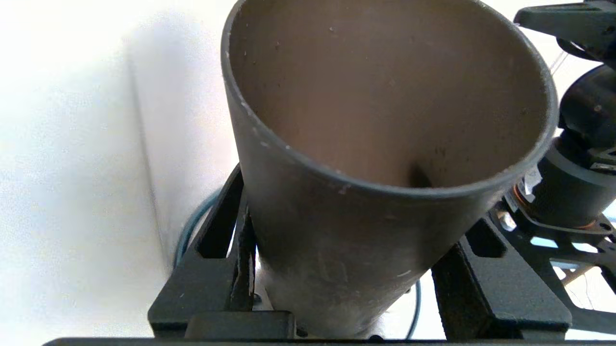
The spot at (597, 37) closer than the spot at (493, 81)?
no

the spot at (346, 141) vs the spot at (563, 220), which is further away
the spot at (563, 220)

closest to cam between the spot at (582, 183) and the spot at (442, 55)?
the spot at (442, 55)

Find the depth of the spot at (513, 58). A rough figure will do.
~103 millimeters

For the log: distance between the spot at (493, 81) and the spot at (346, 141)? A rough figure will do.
~78 millimeters

